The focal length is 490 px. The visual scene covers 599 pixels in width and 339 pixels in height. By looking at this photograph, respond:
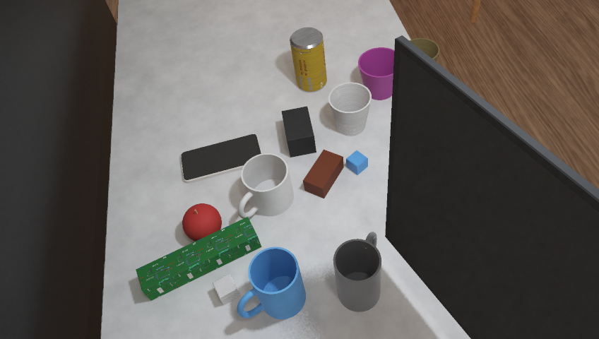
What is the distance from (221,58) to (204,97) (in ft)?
0.418

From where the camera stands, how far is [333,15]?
3.905 feet

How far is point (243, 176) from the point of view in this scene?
83.3 cm

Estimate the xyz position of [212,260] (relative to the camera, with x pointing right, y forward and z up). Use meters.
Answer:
(-0.140, 0.790, -0.147)

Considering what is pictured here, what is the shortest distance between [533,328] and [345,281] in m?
0.257

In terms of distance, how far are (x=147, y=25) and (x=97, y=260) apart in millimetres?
622

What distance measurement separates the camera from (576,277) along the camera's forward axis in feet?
1.218

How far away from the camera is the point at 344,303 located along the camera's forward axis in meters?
0.740

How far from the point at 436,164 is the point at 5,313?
0.586m

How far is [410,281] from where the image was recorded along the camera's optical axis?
76.3 centimetres

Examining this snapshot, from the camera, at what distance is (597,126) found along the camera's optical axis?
5.406 ft

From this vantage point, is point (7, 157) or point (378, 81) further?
point (378, 81)

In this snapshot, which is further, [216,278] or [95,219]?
[95,219]

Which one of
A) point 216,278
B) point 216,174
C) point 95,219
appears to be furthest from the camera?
point 95,219

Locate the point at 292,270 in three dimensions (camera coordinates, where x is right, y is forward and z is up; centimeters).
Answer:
(-1.0, 75.5, -15.6)

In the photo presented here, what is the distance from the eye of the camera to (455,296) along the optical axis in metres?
0.594

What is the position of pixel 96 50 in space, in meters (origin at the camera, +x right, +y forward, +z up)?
(-0.524, 1.258, 0.307)

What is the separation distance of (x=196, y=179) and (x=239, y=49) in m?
0.383

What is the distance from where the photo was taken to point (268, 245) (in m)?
0.830

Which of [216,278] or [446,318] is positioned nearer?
[446,318]

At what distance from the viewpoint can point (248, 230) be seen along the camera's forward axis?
0.805m

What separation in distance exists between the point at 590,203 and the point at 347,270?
18.80 inches

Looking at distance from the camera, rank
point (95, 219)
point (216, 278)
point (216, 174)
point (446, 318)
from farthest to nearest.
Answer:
point (95, 219) > point (216, 174) > point (216, 278) > point (446, 318)
